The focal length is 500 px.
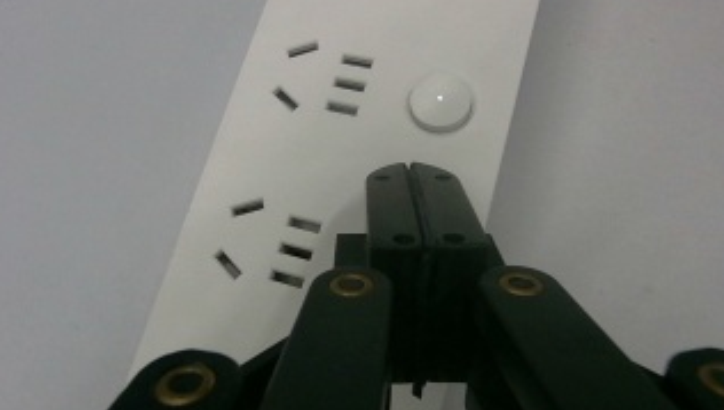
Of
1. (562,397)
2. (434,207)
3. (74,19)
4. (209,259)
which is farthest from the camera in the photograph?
(74,19)

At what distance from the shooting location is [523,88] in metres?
0.15

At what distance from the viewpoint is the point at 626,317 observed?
4.94 inches

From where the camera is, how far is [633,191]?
13.5 cm

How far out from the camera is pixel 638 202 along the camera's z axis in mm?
134

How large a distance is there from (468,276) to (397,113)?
52 millimetres

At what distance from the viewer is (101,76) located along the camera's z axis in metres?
0.17

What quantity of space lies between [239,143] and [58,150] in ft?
0.27

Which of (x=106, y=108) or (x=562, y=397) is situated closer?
(x=562, y=397)

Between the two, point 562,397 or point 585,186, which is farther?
point 585,186

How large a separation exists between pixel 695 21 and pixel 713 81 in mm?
20

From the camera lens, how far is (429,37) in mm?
124

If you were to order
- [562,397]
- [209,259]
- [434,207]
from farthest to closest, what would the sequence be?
[209,259], [434,207], [562,397]

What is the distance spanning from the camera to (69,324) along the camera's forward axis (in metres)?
0.15

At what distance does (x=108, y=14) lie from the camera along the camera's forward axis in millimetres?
181

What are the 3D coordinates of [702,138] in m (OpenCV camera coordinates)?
(0.095, -0.018, 0.137)

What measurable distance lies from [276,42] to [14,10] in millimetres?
124

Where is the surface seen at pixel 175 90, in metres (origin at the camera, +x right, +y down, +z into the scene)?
(-0.061, -0.038, 0.167)

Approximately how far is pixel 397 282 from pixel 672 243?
0.299 ft

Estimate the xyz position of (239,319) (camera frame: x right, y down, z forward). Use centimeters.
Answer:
(-2.7, 2.5, 11.0)

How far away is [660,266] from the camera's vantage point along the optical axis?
0.420 ft

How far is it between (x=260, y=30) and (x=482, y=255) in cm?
8.7
